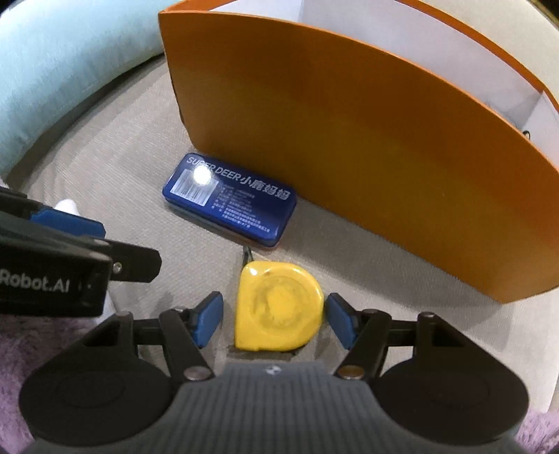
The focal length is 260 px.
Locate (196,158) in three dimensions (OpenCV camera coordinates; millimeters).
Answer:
(-61, -53, 171)

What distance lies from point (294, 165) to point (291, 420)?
135 mm

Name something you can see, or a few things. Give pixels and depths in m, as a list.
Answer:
- yellow tape measure [277, 307]: 0.122 m
- orange box wall [349, 132]: 0.114 m

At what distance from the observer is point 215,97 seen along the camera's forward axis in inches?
5.18

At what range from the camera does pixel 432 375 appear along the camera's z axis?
0.050 m

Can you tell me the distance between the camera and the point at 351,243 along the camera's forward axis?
0.552 feet

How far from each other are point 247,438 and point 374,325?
2.31 inches

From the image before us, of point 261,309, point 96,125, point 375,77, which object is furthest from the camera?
point 96,125

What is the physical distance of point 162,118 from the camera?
203 mm

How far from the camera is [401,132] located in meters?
0.099

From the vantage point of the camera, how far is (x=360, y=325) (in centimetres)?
9.1

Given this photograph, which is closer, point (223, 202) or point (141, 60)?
point (223, 202)

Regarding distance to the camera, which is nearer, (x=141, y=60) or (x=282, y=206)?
(x=282, y=206)

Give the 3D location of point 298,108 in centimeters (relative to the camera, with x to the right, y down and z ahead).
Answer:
(0.7, -6.0, 11.5)

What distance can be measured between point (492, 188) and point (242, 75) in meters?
0.132

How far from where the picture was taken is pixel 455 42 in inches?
6.74

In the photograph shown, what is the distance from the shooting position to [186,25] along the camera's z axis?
91 millimetres

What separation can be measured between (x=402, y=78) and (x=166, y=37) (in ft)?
0.397
